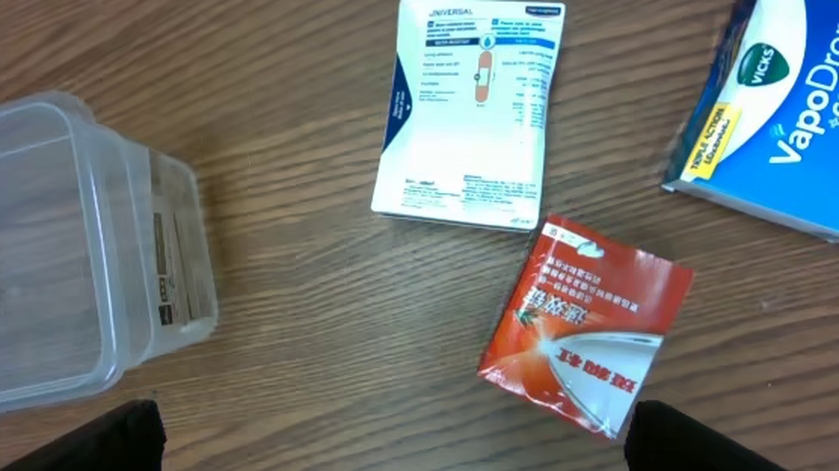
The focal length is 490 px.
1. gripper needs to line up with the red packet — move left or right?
right
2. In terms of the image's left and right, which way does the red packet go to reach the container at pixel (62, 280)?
left
